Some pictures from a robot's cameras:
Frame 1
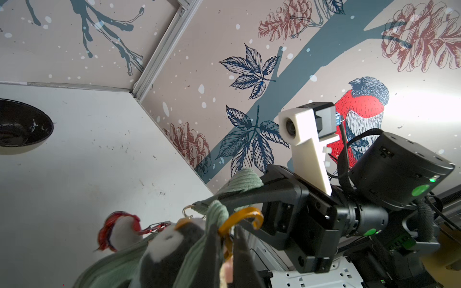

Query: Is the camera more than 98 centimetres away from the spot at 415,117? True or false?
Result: false
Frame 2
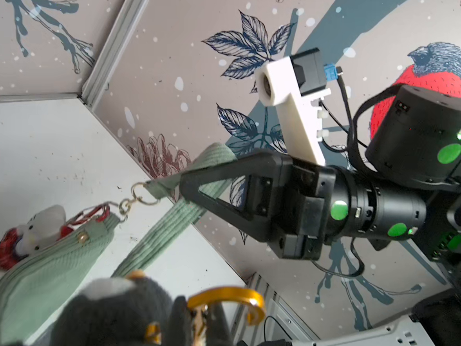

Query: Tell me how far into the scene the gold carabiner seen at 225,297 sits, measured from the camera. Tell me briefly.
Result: Depth: 9.5 centimetres.
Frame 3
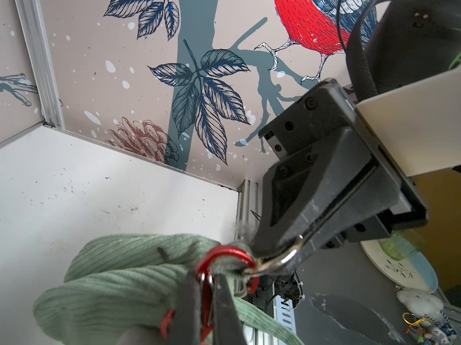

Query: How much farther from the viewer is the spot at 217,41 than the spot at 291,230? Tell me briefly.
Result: Estimated 41.7 centimetres.
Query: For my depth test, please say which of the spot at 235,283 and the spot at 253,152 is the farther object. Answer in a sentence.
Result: That's the spot at 253,152.
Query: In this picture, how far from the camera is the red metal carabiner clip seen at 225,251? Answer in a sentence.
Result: Its depth is about 9.6 centimetres.
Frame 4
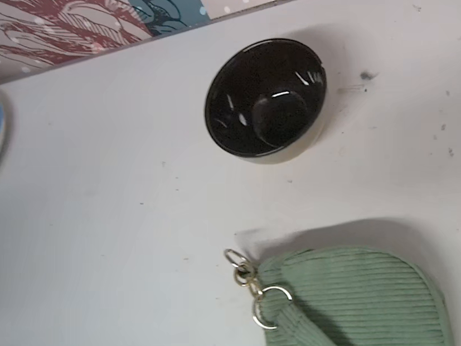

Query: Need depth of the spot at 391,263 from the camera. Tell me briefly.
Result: Around 27.2 centimetres.
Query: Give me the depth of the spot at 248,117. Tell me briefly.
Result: 37.1 centimetres or so.
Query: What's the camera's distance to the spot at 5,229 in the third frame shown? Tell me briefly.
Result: Somewhere near 38.5 centimetres.
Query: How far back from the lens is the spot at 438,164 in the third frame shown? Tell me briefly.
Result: 12.6 centimetres from the camera.
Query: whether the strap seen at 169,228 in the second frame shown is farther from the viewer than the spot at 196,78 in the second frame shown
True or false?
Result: false
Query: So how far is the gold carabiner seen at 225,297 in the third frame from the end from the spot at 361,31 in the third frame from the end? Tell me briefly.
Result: Estimated: 62.9 centimetres.
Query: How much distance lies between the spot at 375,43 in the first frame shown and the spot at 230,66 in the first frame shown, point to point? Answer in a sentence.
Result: It's about 44.3 centimetres.
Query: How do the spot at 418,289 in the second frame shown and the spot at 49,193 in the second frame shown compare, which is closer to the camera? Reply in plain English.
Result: Looks like the spot at 49,193 in the second frame shown.
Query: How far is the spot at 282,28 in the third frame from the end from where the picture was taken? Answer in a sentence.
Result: It's about 60.7 centimetres away.
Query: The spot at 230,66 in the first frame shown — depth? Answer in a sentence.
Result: It's 61.7 centimetres away.
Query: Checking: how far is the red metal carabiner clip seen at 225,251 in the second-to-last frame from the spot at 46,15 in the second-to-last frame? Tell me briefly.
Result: ~79.1 centimetres
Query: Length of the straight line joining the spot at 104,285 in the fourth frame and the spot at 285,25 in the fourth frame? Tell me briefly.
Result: Approximately 31.3 centimetres.
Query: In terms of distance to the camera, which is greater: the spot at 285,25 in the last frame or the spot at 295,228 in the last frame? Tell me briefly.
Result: The spot at 285,25 in the last frame, by depth.
